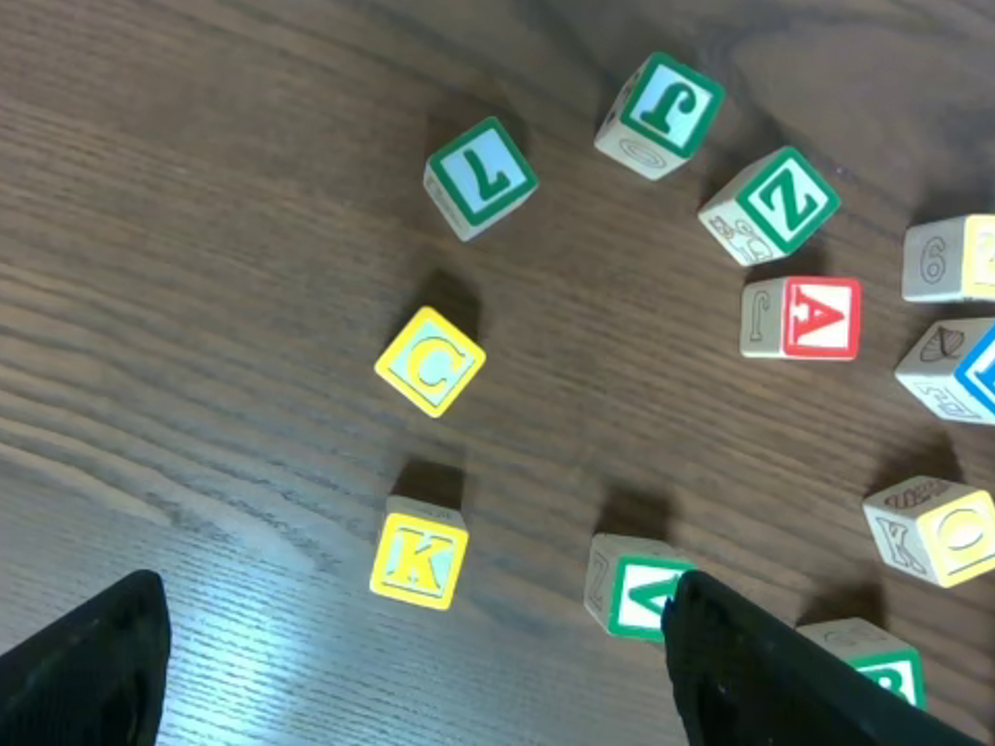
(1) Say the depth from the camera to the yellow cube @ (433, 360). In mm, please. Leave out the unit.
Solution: 241
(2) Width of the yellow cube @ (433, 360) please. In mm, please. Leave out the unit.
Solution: 29
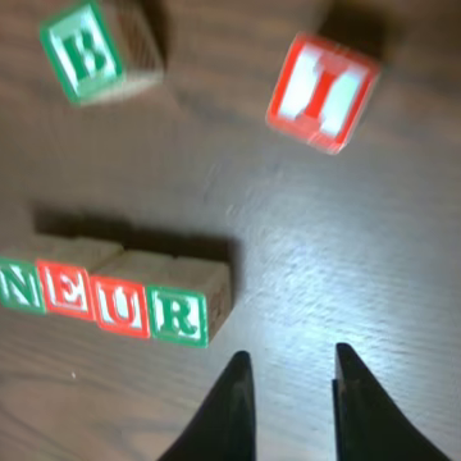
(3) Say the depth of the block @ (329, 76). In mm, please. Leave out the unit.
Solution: 137
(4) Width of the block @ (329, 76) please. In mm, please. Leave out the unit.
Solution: 30
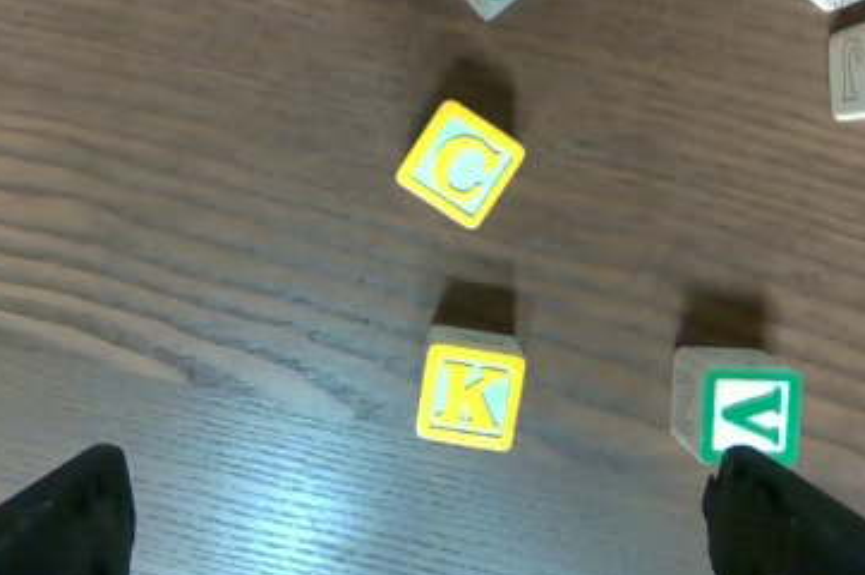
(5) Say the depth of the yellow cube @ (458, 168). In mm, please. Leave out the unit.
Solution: 235
